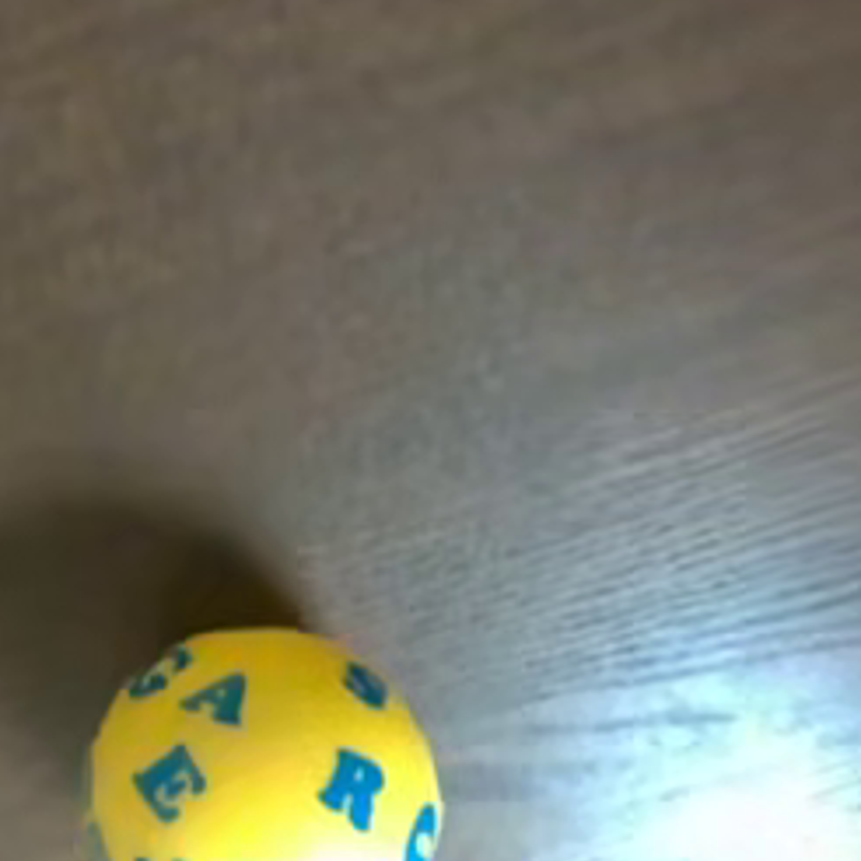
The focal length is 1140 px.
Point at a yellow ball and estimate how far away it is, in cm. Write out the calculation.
Pixel: (264, 771)
Endpoints: (89, 805), (439, 805)
Size in the image = 439 - 89 = 350 px
Real size ~ 6.2 cm
Distance = focal length * real size / size in the image = 1140 * 6.2 / 350 = 20.2 cm
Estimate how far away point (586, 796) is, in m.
0.26
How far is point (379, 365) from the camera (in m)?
0.23
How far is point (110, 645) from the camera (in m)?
0.24
